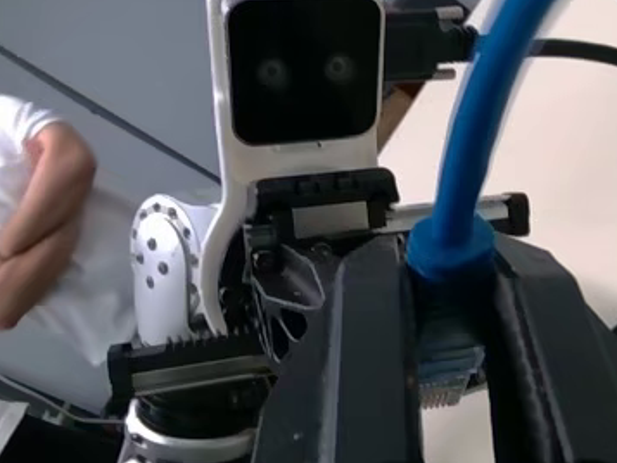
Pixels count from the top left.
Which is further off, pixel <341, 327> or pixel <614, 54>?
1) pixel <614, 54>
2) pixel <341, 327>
1)

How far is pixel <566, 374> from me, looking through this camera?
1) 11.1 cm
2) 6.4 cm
2)

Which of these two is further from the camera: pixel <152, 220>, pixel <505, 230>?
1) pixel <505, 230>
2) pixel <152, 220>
2)

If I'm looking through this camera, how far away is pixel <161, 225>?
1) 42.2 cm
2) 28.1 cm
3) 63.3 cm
2)

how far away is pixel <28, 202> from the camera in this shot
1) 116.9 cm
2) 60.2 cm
1)

